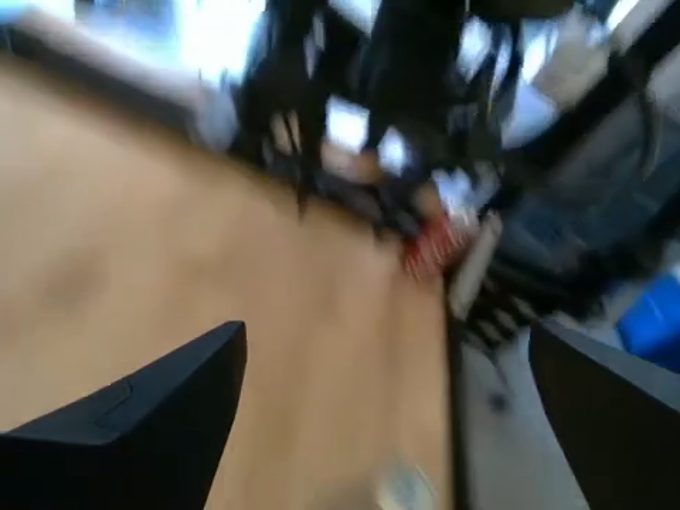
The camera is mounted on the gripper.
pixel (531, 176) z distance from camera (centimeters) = 61.4
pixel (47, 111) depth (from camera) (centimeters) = 58.9
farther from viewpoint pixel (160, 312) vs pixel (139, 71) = pixel (139, 71)
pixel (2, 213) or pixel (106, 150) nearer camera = pixel (2, 213)
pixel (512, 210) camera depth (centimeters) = 66.7
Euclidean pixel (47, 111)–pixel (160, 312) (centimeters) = 32.6
